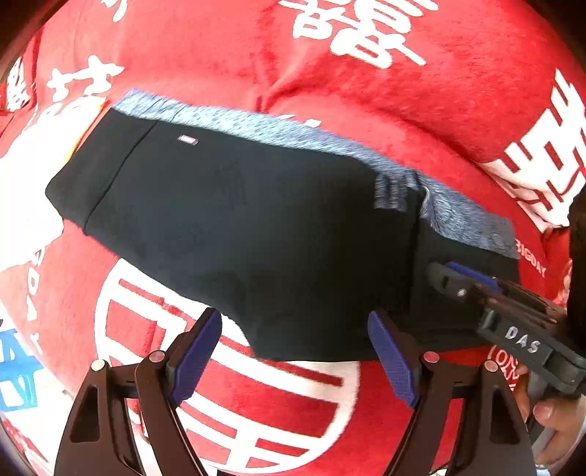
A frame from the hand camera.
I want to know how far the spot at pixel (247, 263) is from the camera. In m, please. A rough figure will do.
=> Around 0.16 metres.
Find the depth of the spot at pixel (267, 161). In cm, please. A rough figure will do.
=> Around 19 centimetres.
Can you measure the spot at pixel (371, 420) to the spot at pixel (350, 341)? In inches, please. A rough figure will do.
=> Around 3 inches.
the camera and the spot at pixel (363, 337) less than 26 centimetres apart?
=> Yep.
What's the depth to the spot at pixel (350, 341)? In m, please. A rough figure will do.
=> Around 0.15 metres.
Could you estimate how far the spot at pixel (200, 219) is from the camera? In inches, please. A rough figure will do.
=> Around 7 inches.
